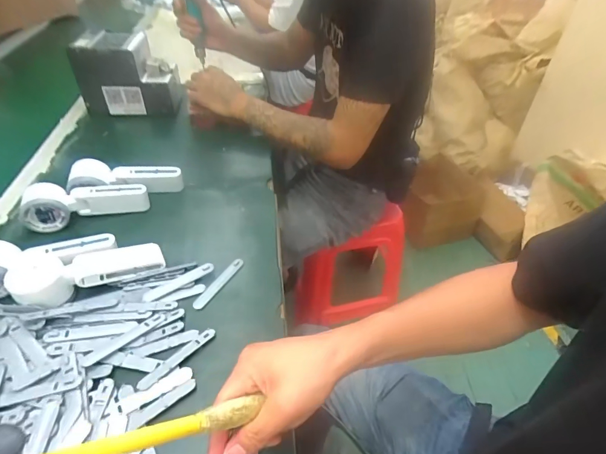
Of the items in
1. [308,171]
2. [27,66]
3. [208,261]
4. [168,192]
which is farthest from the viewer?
[27,66]

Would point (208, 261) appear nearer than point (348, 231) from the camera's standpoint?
Yes

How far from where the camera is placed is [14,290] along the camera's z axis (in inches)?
17.43

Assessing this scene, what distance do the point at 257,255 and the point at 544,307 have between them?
14.42 inches

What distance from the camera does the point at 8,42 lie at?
1304mm

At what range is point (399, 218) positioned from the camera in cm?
103.6

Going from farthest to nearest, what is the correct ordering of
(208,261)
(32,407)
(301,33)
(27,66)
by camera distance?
(27,66) > (301,33) > (208,261) > (32,407)

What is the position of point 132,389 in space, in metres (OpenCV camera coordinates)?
(-0.178, 0.170, 0.398)

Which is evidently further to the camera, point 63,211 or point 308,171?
point 308,171

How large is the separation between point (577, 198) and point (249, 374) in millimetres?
1450

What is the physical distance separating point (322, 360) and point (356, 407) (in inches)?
12.64

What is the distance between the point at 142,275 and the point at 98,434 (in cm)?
19.6

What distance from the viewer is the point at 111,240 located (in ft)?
1.711

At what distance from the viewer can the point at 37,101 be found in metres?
1.548

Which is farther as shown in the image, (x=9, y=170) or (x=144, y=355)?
(x=9, y=170)

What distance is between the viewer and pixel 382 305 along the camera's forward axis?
123.2cm

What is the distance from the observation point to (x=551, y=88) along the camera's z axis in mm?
1557

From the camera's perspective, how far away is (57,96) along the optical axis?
1565 mm

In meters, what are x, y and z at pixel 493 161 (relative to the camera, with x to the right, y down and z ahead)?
(0.893, -0.307, 1.680)

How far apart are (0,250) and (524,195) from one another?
1.811 meters

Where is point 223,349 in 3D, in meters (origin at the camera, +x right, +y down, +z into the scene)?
(-0.091, 0.142, 0.433)

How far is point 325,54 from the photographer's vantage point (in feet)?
2.770

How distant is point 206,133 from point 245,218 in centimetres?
31.7
